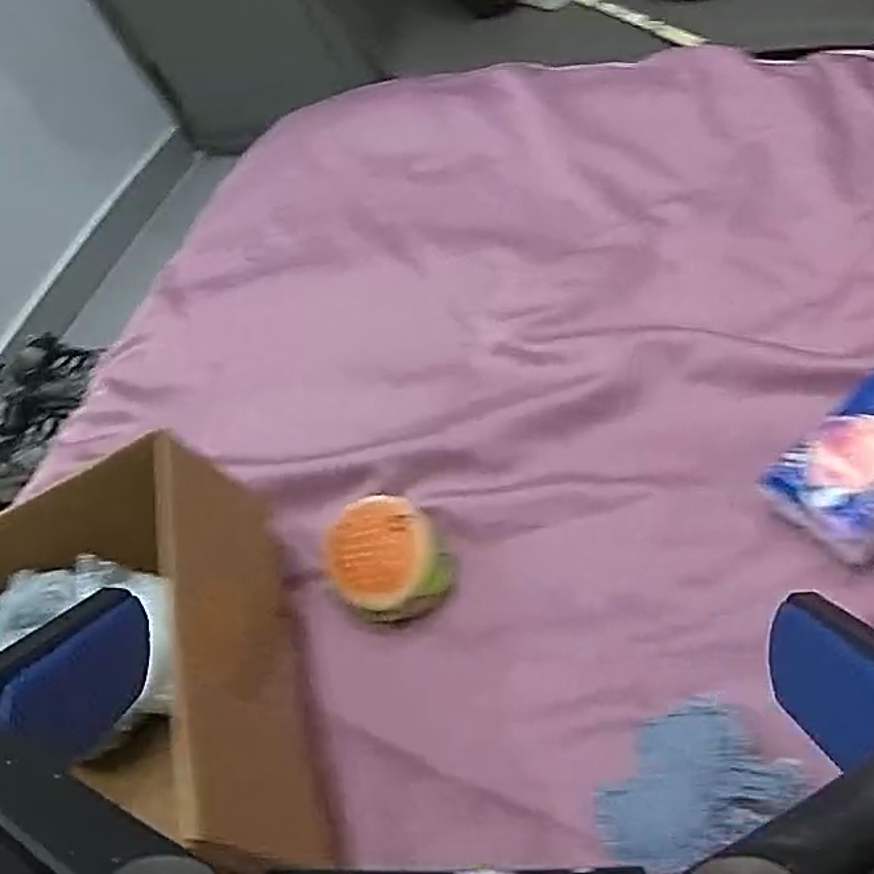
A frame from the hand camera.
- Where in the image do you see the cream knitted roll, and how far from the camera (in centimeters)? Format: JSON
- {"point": null, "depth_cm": null}
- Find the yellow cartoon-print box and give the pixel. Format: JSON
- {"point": null}
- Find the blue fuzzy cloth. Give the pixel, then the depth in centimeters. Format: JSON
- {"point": [692, 778], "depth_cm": 28.3}
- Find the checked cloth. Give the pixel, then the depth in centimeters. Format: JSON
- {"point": null, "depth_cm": null}
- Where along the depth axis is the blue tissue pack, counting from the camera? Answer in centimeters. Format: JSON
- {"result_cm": 32.8}
